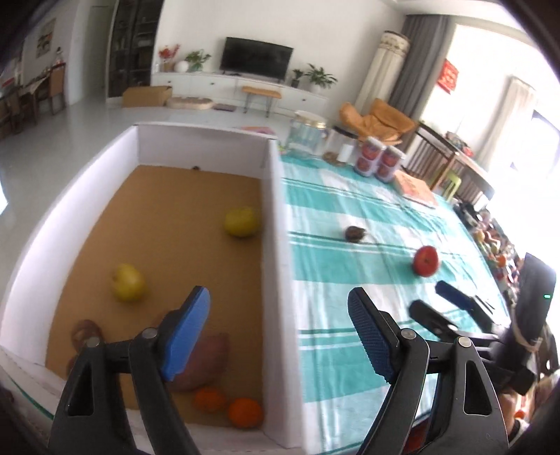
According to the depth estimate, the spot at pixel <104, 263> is 226mm from the camera.
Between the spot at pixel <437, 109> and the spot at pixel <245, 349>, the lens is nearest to the spot at pixel <245, 349>.
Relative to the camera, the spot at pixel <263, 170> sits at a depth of 417mm.
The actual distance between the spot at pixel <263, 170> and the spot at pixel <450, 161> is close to 2088mm.
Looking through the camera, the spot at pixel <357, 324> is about 97mm away.
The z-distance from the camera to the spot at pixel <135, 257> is 251mm.
